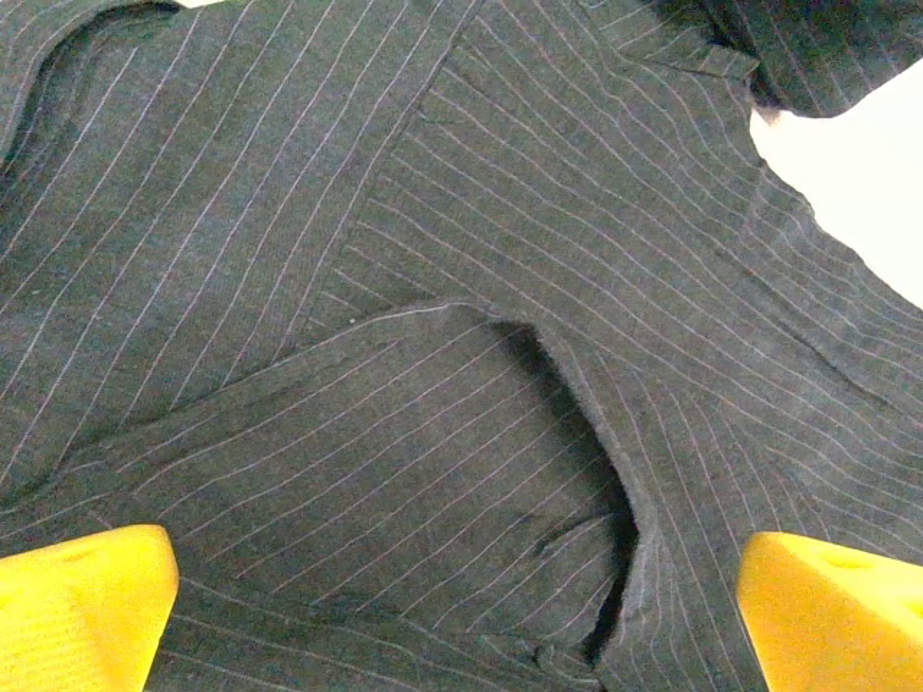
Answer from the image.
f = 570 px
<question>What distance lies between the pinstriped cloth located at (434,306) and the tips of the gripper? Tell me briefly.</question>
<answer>It's 0.157 meters.</answer>
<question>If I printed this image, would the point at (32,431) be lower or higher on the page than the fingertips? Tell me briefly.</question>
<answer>The point at (32,431) is higher in the image.</answer>
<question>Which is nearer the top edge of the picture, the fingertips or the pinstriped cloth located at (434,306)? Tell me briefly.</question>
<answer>The pinstriped cloth located at (434,306) is nearer the top of the picture than the fingertips.</answer>
